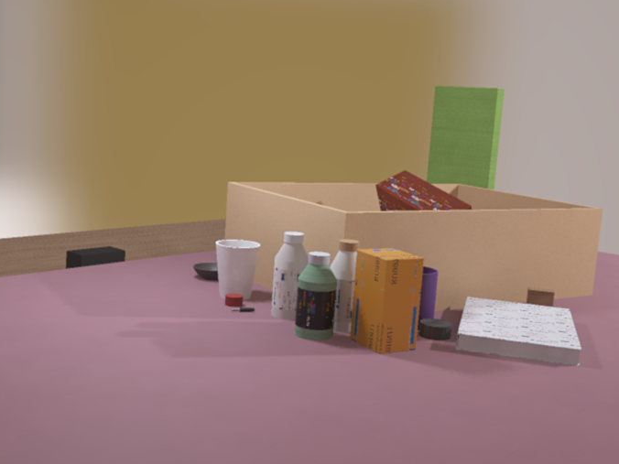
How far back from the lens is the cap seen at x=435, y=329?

46.5 inches

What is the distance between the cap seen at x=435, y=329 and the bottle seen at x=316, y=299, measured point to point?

7.4 inches

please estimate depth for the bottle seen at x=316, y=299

44.5 inches

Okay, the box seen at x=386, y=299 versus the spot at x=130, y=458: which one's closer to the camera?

The spot at x=130, y=458

